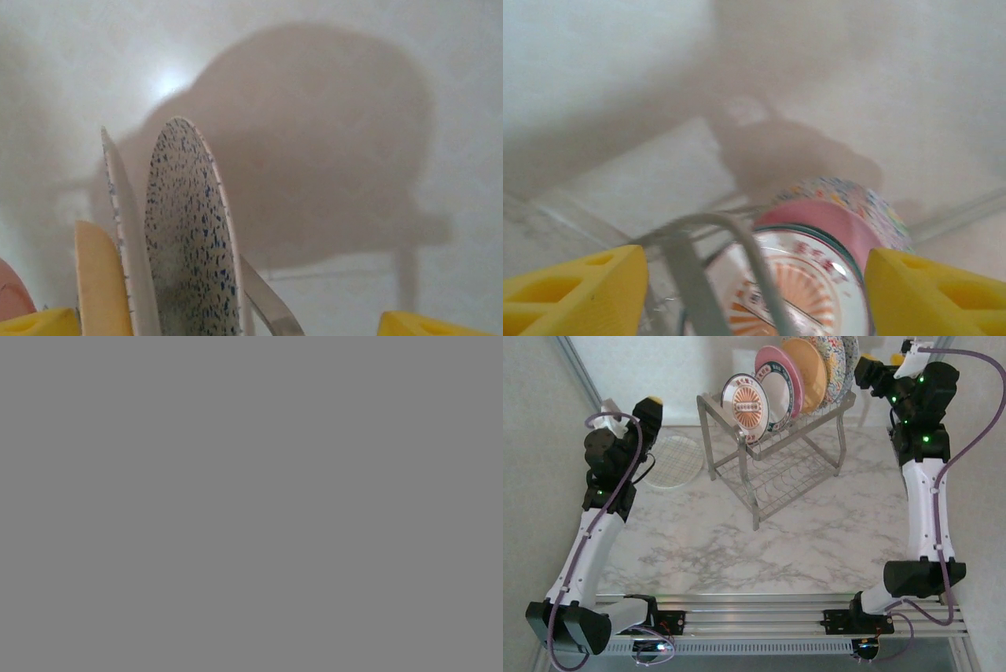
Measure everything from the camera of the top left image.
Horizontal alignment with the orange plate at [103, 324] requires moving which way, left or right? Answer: left
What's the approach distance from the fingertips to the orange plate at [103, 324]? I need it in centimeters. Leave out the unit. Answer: 4.6
